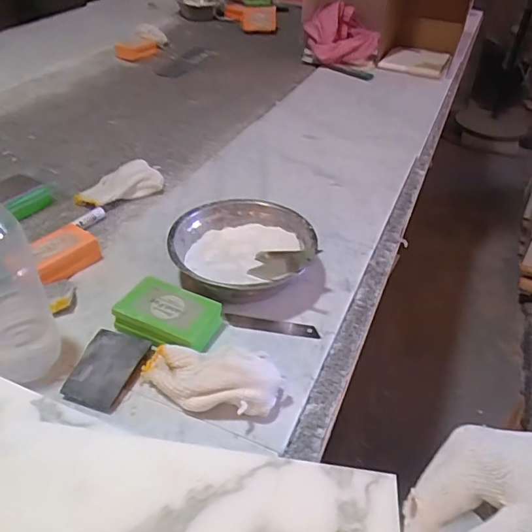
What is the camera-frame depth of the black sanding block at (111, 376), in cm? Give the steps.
Edges: (126, 334), (81, 405)
Physical span parallel to the image plane: about 7.8 cm
Span in pixels = sqrt((126 - 81)^2 + (405 - 334)^2) = 84 px
Focal length: about 490 px
Depth = focal length * physical span / span in pixels = 490 * 7.8 / 84 = 45.5 cm
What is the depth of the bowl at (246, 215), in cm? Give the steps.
Edges: (166, 248), (318, 248)
Physical span parallel to the image plane: about 17.3 cm
Span in pixels = 318 - 166 = 152 px
Depth = focal length * physical span / span in pixels = 490 * 17.3 / 152 = 55.8 cm
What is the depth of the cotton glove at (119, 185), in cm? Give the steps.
Edges: (74, 199), (162, 175)
Physical span parallel to the image plane: about 13.2 cm
Span in pixels = sqrt((162 - 74)^2 + (199 - 175)^2) = 91 px
Depth = focal length * physical span / span in pixels = 490 * 13.2 / 91 = 71.1 cm
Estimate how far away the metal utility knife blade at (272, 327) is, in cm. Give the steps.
Edges: (224, 319), (318, 333)
Physical span parallel to the image plane: about 9.9 cm
Span in pixels = sqrt((318 - 224)^2 + (333 - 319)^2) = 95 px
Depth = focal length * physical span / span in pixels = 490 * 9.9 / 95 = 51.1 cm
